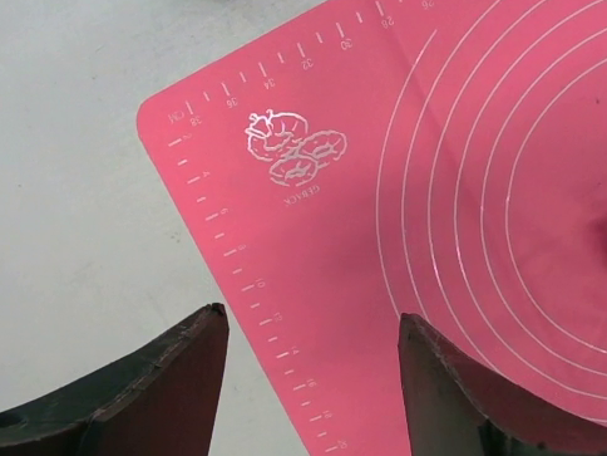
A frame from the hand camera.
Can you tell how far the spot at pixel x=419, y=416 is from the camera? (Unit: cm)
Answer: About 11.0 centimetres.
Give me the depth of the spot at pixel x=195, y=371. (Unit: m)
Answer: About 0.119 metres.
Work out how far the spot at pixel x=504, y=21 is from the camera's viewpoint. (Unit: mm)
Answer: About 235 millimetres.
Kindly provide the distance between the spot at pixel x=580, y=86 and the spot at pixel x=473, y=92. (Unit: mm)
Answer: About 46 millimetres.
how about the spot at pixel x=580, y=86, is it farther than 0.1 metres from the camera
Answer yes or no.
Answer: Yes.
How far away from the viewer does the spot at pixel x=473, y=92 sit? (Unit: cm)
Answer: About 24.2 centimetres.
